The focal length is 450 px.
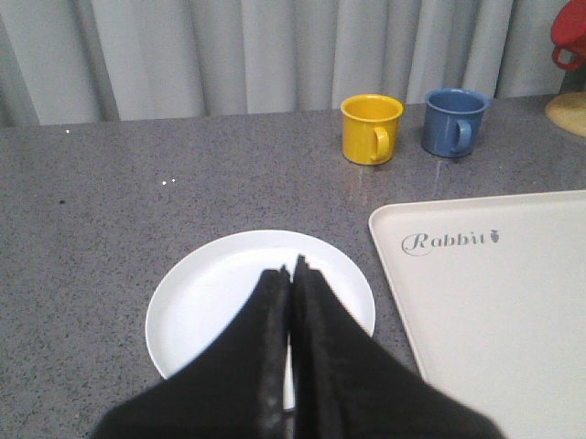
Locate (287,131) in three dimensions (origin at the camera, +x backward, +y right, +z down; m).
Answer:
(-0.660, -0.010, -0.100)

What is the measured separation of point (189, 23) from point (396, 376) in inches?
25.45

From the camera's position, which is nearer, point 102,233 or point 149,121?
point 102,233

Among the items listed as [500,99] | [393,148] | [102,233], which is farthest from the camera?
[500,99]

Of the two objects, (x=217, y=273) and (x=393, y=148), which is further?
(x=393, y=148)

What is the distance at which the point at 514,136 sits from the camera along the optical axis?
621mm

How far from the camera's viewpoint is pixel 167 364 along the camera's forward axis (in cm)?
33.7

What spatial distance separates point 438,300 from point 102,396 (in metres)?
0.28

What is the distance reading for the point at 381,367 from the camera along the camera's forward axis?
0.242 feet

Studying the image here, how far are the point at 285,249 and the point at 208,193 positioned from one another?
14.4 cm

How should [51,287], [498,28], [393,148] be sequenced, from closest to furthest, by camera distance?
[51,287], [393,148], [498,28]

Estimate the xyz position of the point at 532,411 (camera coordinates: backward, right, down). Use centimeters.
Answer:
(-30.5, 16.1, 14.3)

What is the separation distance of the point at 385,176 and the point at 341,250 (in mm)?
148

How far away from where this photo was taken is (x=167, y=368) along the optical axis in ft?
1.09

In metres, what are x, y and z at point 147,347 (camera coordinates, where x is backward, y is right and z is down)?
(-0.336, -0.108, 0.110)

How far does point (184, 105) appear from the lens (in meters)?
0.70

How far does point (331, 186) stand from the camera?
0.54m

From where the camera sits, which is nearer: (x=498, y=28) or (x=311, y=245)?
(x=311, y=245)

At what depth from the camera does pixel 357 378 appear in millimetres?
70

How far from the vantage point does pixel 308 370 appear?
85mm

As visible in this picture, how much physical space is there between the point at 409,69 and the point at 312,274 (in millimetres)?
657

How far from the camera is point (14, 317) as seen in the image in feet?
1.28

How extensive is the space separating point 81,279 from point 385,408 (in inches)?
16.71
